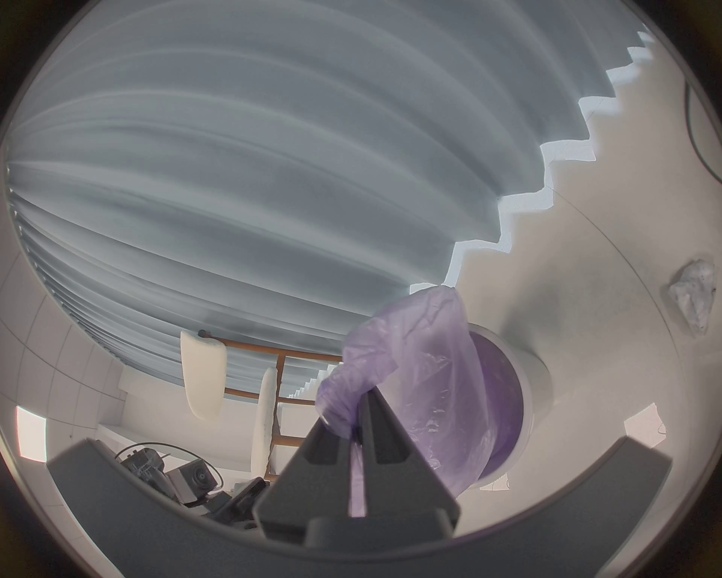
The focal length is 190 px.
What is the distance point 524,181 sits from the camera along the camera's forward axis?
0.34 meters

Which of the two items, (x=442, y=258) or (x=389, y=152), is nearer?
(x=389, y=152)

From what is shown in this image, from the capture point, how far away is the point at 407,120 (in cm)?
28.7

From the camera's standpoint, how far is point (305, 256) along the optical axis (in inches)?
21.28

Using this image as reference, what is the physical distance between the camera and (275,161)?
0.35 metres

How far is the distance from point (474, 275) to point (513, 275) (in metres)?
0.12

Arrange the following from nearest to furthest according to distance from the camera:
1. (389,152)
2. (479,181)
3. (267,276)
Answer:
(389,152) → (479,181) → (267,276)

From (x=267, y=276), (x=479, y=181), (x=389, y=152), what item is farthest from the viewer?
(x=267, y=276)

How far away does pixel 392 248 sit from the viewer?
0.49 m

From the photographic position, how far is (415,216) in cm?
49.7

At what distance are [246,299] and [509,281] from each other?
0.76 meters

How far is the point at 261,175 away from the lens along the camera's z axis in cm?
34.4

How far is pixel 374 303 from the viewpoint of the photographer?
644 millimetres

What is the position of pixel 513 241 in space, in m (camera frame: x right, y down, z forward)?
(0.381, -0.121, 0.399)

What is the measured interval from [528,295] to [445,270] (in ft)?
0.86

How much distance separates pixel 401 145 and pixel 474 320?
0.44m

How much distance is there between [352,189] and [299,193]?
0.400 feet

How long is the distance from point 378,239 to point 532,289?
1.242ft

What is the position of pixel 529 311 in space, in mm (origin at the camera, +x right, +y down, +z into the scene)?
(365, 46, 337)

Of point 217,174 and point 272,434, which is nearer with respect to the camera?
point 217,174

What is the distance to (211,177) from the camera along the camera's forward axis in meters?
0.30

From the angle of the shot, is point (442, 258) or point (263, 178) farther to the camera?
point (442, 258)

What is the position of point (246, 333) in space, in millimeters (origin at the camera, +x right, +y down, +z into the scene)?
(-499, 191, 763)
